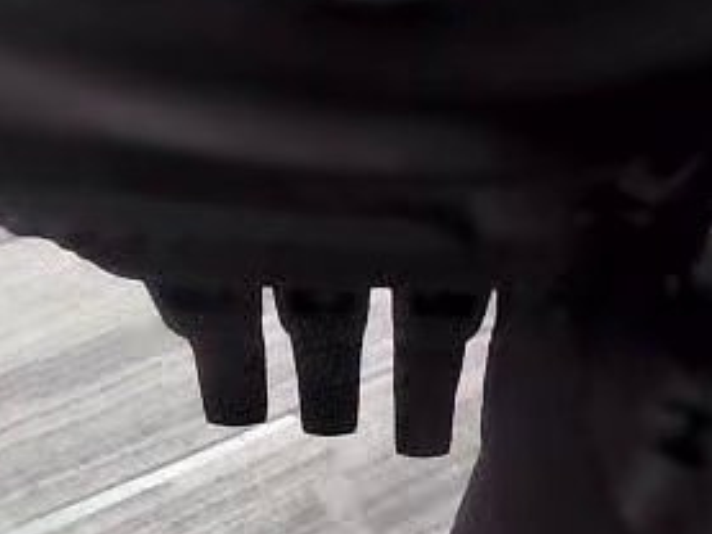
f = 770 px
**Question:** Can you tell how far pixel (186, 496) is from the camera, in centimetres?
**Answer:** About 56.9cm.

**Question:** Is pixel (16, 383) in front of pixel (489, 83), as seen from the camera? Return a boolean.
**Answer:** False

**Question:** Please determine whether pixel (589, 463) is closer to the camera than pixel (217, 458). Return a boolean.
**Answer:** True

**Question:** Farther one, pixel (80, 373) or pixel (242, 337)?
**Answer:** Pixel (80, 373).

